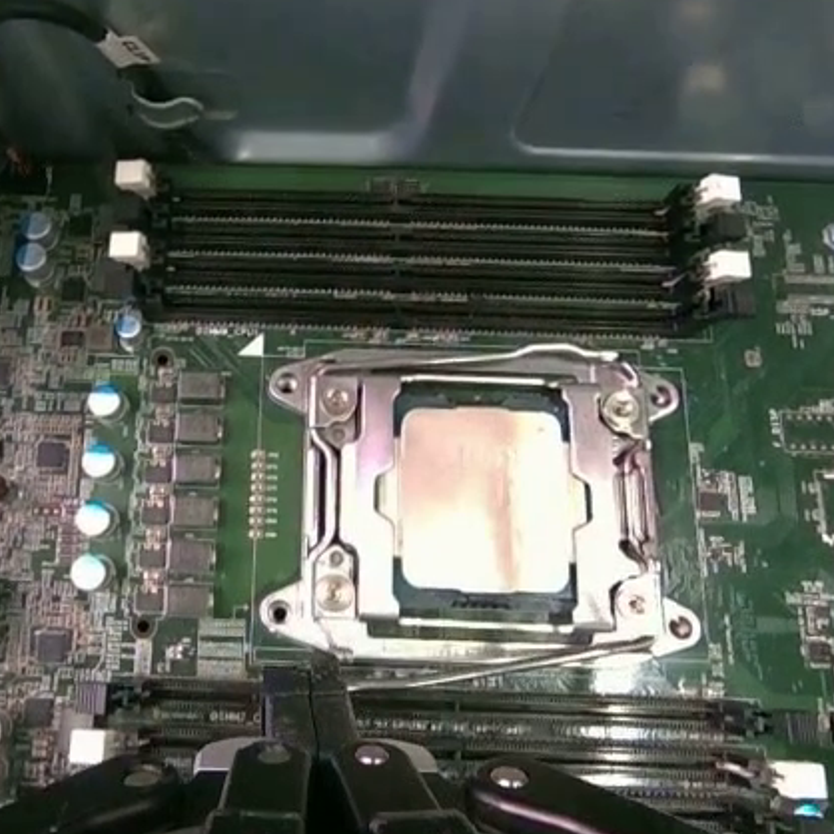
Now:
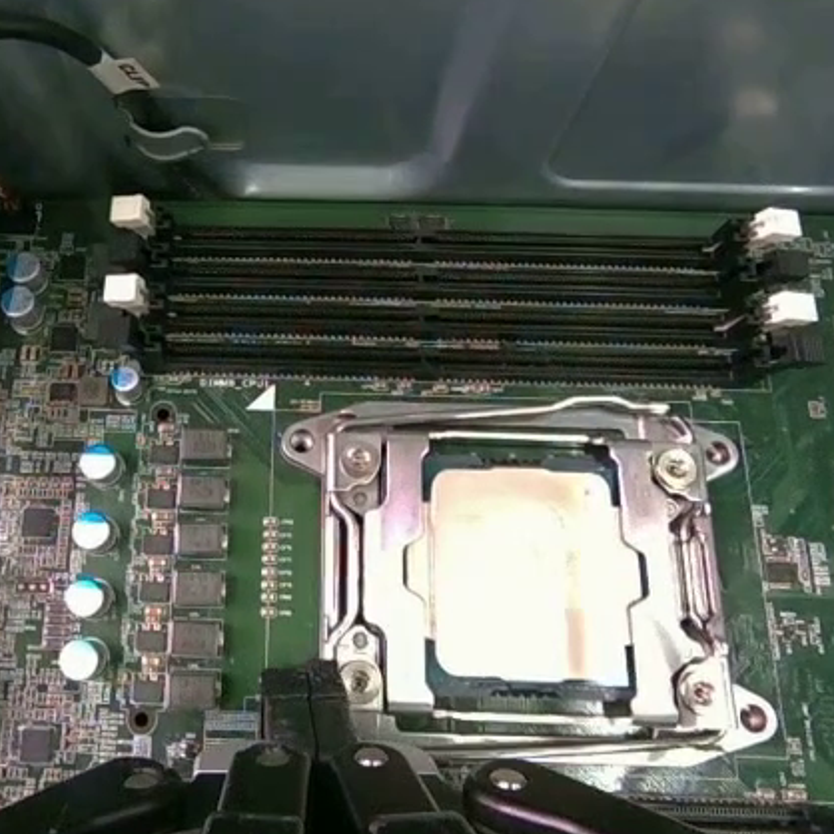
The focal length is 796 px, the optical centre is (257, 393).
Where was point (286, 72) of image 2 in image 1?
[273, 49]
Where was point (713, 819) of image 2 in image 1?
[638, 711]
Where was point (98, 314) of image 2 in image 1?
[104, 268]
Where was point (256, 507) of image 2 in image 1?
[245, 442]
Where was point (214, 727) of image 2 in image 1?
[207, 632]
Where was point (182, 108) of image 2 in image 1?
[180, 81]
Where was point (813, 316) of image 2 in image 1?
[747, 272]
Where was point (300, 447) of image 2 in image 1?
[285, 389]
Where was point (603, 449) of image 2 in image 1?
[557, 392]
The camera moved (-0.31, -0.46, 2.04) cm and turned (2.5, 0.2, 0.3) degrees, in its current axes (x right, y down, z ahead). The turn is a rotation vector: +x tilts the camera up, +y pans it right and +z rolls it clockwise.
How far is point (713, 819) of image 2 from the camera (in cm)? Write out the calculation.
In image 1: (638, 711)
Lens distortion: small
With the camera's turn undone = (638, 711) rotated by (-2.5, -0.2, -0.3) degrees = (643, 749)
Disparity in x = 643 − 713 = -70 px
Pixels from centre = 643 − 257 = 386 px
Depth = (focal length × move right − pixels from centre × move ahead) ÷ disparity = (796 × (-0.31) − 386 × 2.04) ÷ (-70) = (-246.76 − 787.44) ÷ (-70) = -1034.2 ÷ (-70) = 14.8 cm
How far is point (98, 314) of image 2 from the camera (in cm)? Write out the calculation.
In image 1: (104, 268)
Lens distortion: small
With the camera's turn undone = (104, 268) rotated by (-2.5, -0.2, -0.3) degrees = (101, 304)
Disparity in y = 304 − 314 = -10 px
Pixels from centre = 304 − 393 = -89 px
Depth = (focal length × move down − pixels from centre × move ahead) ÷ disparity = (796 × (-0.46) − (-89) × 2.04) ÷ (-10) = (-366.16 − (-181.56)) ÷ (-10) = -184.6 ÷ (-10) = 18.5 cm
